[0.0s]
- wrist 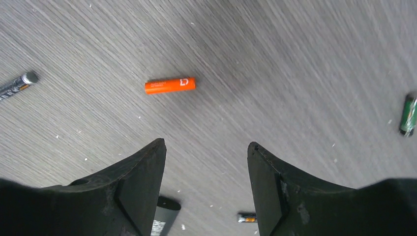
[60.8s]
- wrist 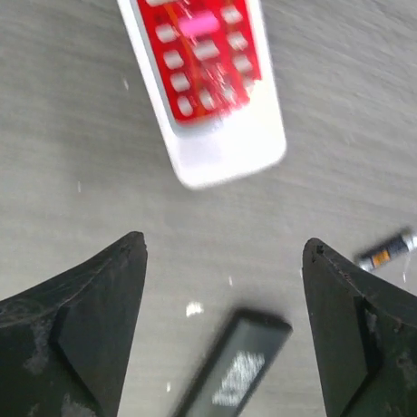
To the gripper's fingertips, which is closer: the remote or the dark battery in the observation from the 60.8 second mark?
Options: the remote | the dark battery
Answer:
the remote
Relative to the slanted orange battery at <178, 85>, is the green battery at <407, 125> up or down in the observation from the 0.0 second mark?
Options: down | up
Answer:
down
